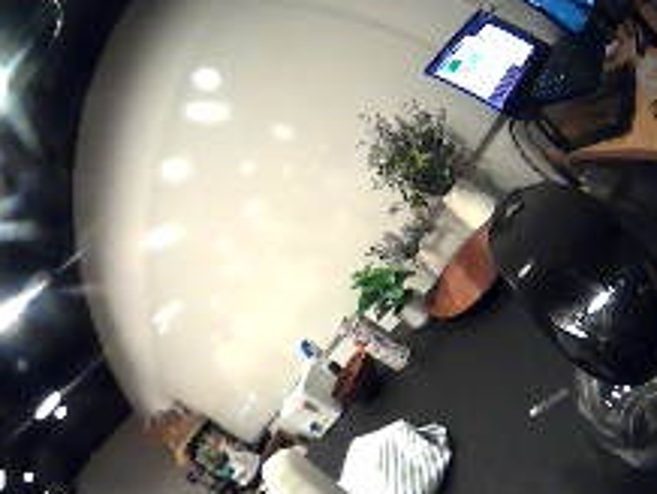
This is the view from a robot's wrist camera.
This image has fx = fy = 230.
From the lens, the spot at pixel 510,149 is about 0.557 m away.
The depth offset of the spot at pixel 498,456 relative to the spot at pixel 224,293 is -0.987 m.
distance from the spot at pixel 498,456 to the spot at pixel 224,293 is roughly 1.230 m
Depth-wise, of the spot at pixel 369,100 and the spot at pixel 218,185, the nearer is the spot at pixel 369,100.
